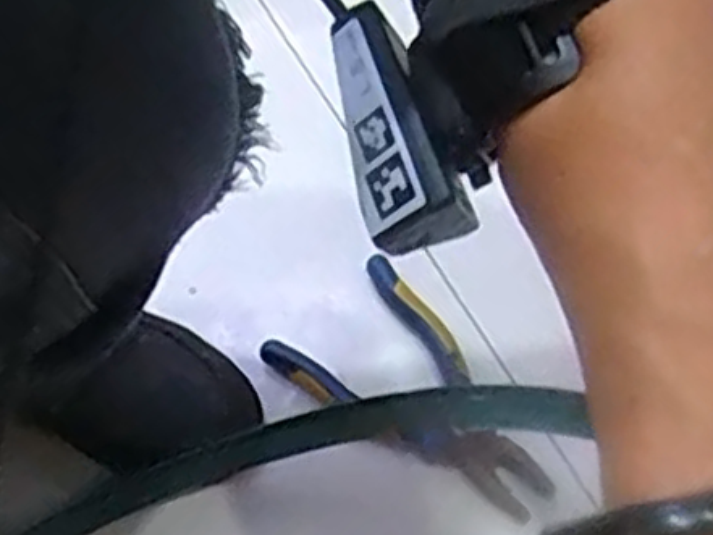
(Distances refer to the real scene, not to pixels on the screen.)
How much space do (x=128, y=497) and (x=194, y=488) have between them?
3.8cm

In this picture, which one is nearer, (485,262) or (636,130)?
(636,130)

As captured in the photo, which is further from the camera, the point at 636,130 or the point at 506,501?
the point at 506,501

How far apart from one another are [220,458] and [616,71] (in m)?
0.403

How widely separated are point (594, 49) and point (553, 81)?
0.012 meters

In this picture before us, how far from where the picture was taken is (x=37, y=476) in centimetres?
58.2

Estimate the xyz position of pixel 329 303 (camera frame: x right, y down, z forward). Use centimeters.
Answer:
(-1.6, 2.5, 66.0)

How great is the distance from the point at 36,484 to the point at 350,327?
0.211m

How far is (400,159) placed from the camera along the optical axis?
0.291m

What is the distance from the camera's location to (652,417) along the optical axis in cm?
22.5

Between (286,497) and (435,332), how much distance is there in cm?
14.0

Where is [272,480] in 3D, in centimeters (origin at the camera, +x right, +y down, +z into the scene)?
(-4.8, 12.6, 58.1)

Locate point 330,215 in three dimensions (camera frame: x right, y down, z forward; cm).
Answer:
(-1.6, -3.3, 69.0)

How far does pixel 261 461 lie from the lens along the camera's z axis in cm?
58.6

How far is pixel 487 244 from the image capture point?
0.654 meters

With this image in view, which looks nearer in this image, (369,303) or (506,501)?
(506,501)

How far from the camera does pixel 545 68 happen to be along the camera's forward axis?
0.837 feet

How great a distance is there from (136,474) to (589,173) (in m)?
0.415

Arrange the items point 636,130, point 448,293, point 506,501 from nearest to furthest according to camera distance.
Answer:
point 636,130, point 506,501, point 448,293

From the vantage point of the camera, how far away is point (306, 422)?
1.924ft

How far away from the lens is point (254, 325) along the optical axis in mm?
657

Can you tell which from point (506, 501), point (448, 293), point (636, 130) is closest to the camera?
point (636, 130)

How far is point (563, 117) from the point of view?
0.826 feet
